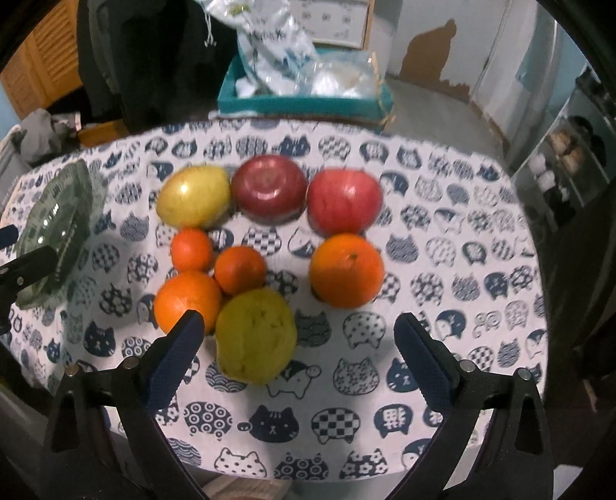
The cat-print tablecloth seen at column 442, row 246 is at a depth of 246 mm.
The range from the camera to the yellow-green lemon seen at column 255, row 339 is 146 mm.
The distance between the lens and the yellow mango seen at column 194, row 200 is 195 mm.
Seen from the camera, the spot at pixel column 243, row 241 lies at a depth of 246 mm.
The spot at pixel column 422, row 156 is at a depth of 282 mm.
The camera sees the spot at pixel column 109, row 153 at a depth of 290 mm.
